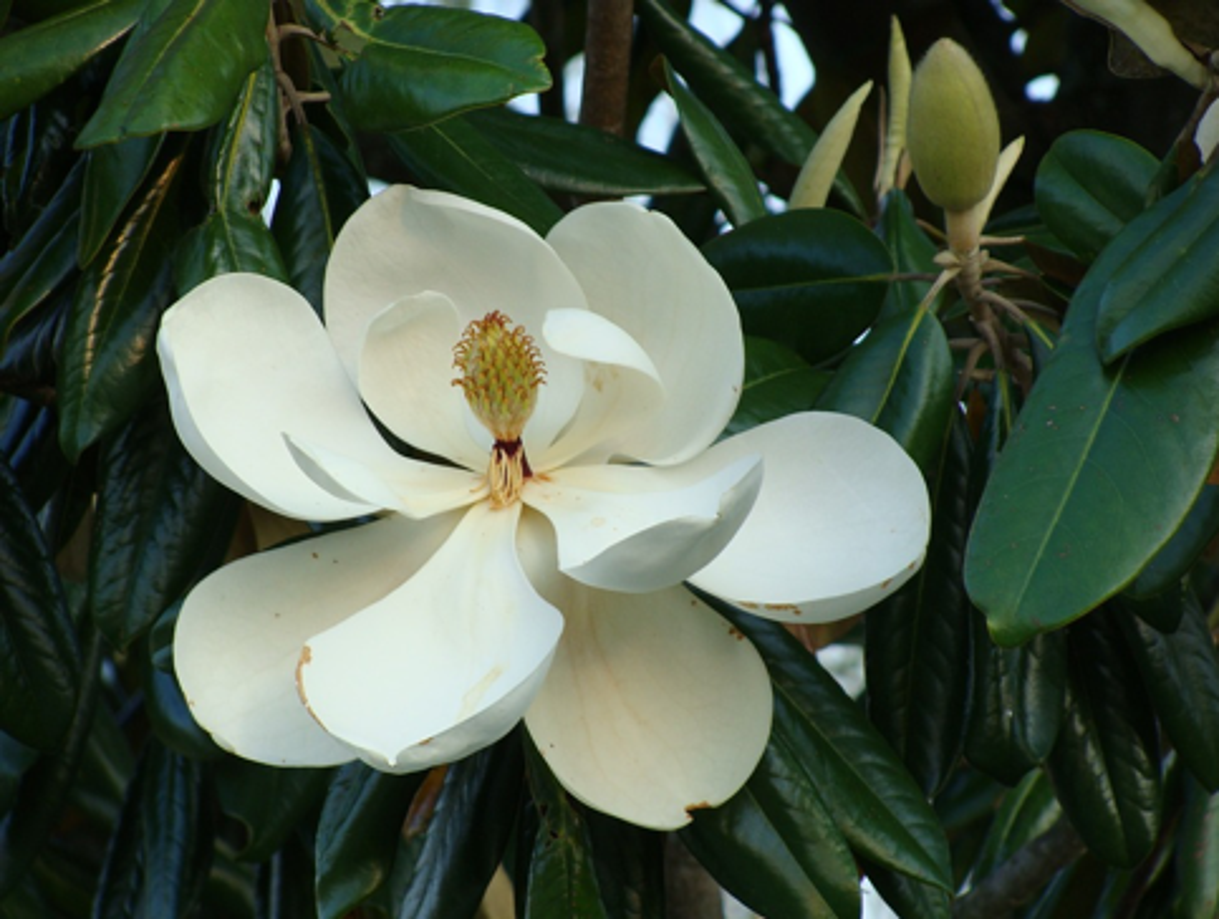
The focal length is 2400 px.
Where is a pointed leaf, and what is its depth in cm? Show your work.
Position in the image: (119, 321)
Edges: (74, 458), (175, 157)
Size in pixels = √((175 - 74)² + (458 - 157)²) = 317 px
Physical size ≈ 9.7 cm
Distance = focal length · physical size / size in pixels = 2400 · 9.7 / 317 = 73.4 cm
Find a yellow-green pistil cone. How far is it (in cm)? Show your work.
Position in the image: (500, 395)
Edges: (493, 314), (511, 503)
Size in pixels = √((511 - 493)² + (503 - 314)²) = 190 px
Physical size ≈ 5.4 cm
Distance = focal length · physical size / size in pixels = 2400 · 5.4 / 190 = 68.2 cm
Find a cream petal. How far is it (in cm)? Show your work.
Position in the image: (276, 629)
Edges: (203, 725), (389, 518)
Size in pixels = √((389 - 203)² + (725 - 518)²) = 278 px
Physical size ≈ 7.6 cm
Distance = focal length · physical size / size in pixels = 2400 · 7.6 / 278 = 65.6 cm
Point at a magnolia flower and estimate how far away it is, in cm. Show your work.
Position in the image: (516, 506)
Edges: (182, 438), (909, 574)
Size in pixels = √((909 - 182)² + (574 - 438)²) = 740 px
Physical size ≈ 20.4 cm
Distance = focal length · physical size / size in pixels = 2400 · 20.4 / 740 = 66.2 cm
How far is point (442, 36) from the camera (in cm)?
70.1
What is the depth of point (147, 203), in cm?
75.9
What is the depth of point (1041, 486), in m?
0.644
